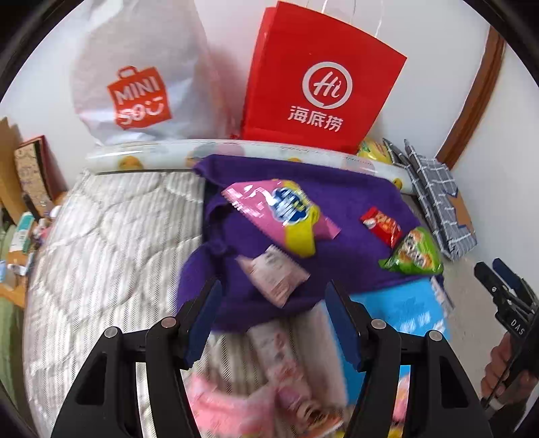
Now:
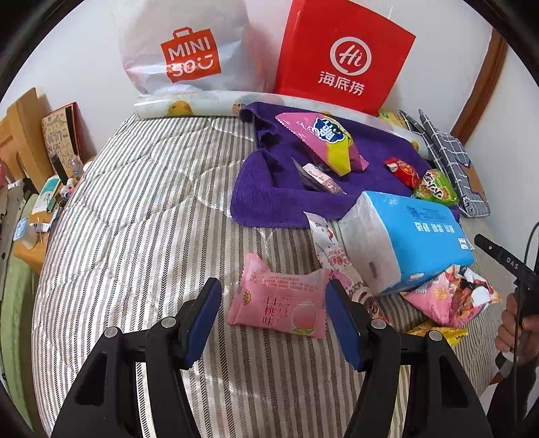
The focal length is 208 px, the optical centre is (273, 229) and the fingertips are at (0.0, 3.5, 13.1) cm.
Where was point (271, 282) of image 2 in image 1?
[214, 403]
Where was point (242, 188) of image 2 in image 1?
[185, 290]
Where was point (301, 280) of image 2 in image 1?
[243, 402]
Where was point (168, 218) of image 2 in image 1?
[119, 318]
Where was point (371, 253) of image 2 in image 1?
[322, 369]
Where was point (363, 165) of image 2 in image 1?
[334, 233]
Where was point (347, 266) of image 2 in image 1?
[296, 381]
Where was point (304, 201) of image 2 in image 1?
[251, 313]
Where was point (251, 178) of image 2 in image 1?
[194, 280]
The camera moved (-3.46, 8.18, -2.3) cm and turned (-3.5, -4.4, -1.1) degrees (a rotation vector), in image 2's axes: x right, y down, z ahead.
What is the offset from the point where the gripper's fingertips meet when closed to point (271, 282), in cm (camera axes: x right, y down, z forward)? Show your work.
Match in image 1: (214, 403)
Lens distortion: too large to triangulate
Depth by eye ~ 13.9 cm
Right of the camera = (x - centre x) * depth / focal length = (271 - 273) * 13.9 / 208 = -0.1 cm
Down from the camera = (y - centre y) * depth / focal length = (282 - 229) * 13.9 / 208 = 3.5 cm
Offset = (right, down, depth) - fingertips = (-0.1, 3.5, 13.9) - (0.0, 3.5, 13.1) = (-0.1, 0.0, 0.8) cm
Would closing now pinch that exact spot? maybe
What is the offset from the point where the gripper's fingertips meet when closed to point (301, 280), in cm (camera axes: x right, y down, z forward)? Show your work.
Match in image 1: (243, 402)
Lens distortion: too large to triangulate
Depth by eye ~ 14.2 cm
Right of the camera = (x - centre x) * depth / focal length = (301 - 273) * 14.2 / 208 = 1.9 cm
Down from the camera = (y - centre y) * depth / focal length = (280 - 229) * 14.2 / 208 = 3.5 cm
Offset = (right, down, depth) - fingertips = (1.9, 3.5, 14.2) - (0.0, 3.5, 13.1) = (1.9, 0.0, 1.1) cm
Would closing now pinch that exact spot? maybe
